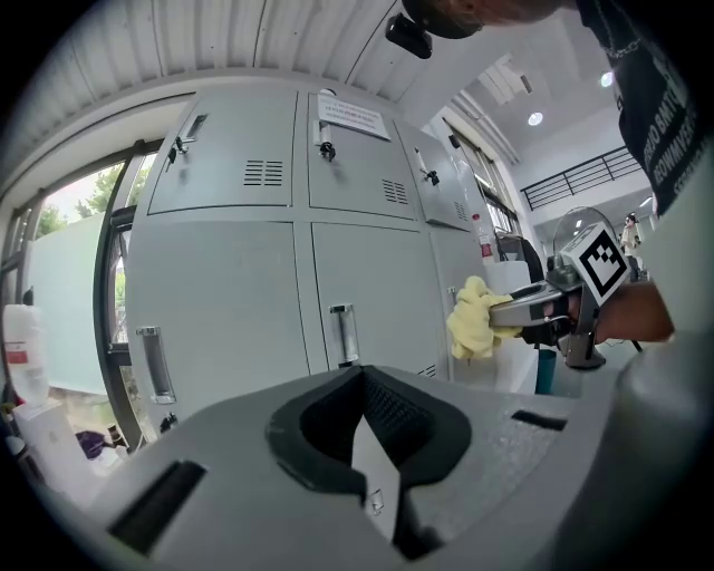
What is the depth value of the spot at pixel (x=237, y=151)? Answer in centimetres. Just the number. Answer: 23.0
What is the depth value of the spot at pixel (x=343, y=245)? Answer in centimetres. Just the number. Answer: 29.7
What is the depth value of the spot at pixel (x=219, y=201)? Answer in centimetres. Just the number. Answer: 21.3
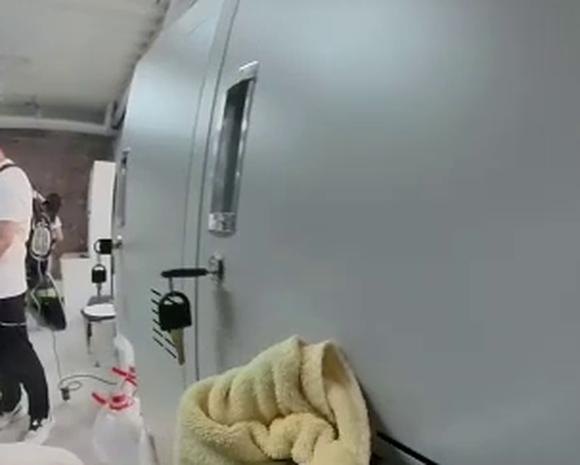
What is the depth value of the spot at pixel (x=341, y=125)? Answer in centimetres. Just the number. Answer: 11.6
What is the depth value of the spot at pixel (x=320, y=377)? Answer in centimetres. Just the number. Answer: 9.5
What is the depth value of the spot at pixel (x=234, y=309)? Answer in centimetres. Just the number. Answer: 16.9
